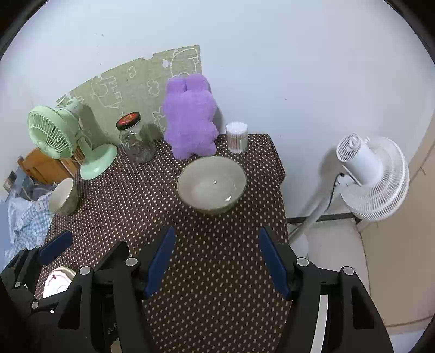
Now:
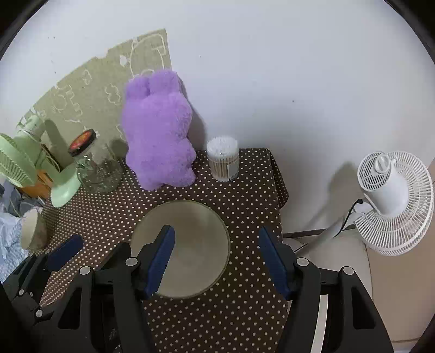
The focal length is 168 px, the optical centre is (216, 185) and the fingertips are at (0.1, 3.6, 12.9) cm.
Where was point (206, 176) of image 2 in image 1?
[224, 150]
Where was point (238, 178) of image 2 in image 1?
[247, 152]
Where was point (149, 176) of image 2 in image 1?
[183, 147]
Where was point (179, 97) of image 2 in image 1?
[208, 94]
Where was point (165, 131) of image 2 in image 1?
[199, 115]
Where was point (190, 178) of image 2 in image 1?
[213, 149]
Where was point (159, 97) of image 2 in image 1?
[194, 93]
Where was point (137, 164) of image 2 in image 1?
[177, 137]
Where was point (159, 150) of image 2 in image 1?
[194, 128]
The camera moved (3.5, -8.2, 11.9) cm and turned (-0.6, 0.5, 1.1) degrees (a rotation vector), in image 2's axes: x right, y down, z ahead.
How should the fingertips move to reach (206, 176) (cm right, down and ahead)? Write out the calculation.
In image 1: (224, 150)
Lens distortion: small
Without the rotation = (224, 150) rotated by (0.6, -0.5, -1.1) degrees = (222, 148)
Disparity in y = 148 - 176 = -28 px
Pixels from centre = 148 - 185 = -37 px
Depth = (focal length · move down - pixels from centre · move ahead) / disparity = (168 · (-8.2) - (-37) · 11.9) / (-28) = (-1377.6 - (-440.3)) / (-28) = -937.3 / (-28) = 33.5 cm
Right of the camera = (x - centre x) · depth / focal length = (206 - 216) · 33.5 / 168 = -2.0 cm
Down from the camera = (y - centre y) · depth / focal length = (176 - 185) · 33.5 / 168 = -1.8 cm
From the fingertips = (right, down, depth) - fingertips = (-2.0, -1.8, 33.5) - (0.1, 3.6, 12.9) = (-2.1, -5.4, 20.6) cm
Between the fingers? no
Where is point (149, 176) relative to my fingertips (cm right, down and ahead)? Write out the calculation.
In image 1: (183, 147)
Lens distortion: too large to triangulate
Estimated depth ≈ 28.4 cm
Right of the camera ≈ -12.0 cm
Down from the camera ≈ -1.6 cm
From the fingertips = (right, down, depth) - fingertips = (-12.0, -1.6, 28.4) - (0.1, 3.6, 12.9) = (-12.1, -5.2, 15.5) cm
Between the fingers? no
